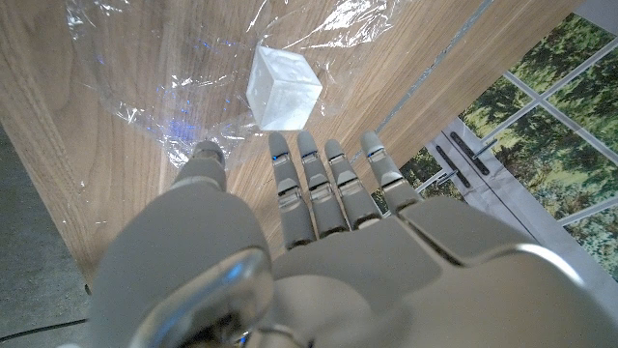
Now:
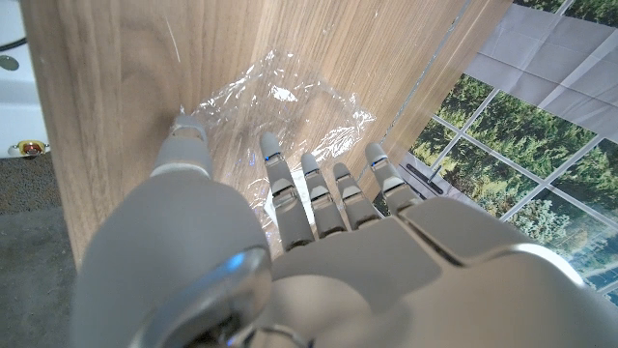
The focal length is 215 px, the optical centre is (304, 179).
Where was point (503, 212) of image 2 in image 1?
[568, 212]
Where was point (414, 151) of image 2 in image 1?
[466, 117]
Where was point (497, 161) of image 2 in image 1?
[583, 144]
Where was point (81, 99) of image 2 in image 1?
out of view
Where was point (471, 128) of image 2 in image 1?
[558, 94]
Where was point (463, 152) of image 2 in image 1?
[534, 125]
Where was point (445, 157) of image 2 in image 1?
[506, 129]
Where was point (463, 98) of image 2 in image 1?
[559, 50]
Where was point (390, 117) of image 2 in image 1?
[445, 34]
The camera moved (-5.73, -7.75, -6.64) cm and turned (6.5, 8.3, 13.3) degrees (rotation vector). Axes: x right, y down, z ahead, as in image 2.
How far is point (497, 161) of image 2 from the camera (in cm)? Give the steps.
In image 1: (583, 144)
Lens distortion: small
Without the rotation = (583, 144) rotated by (-6.5, -8.3, -13.3) degrees = (498, 123)
Disparity in y = 123 - 161 = -38 px
Pixels from centre = 123 - 179 = -56 px
Depth = (focal length * move down - pixels from centre * move ahead) / disparity = (215 * (-7.75) - (-56) * (-6.64)) / (-38) = (-1666.25 - 371.84) / (-38) = -2038.09 / (-38) = 53.6 cm
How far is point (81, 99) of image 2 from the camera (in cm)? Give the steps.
In image 1: out of view, so can't triangulate
Estimated depth ~ 11.4 cm
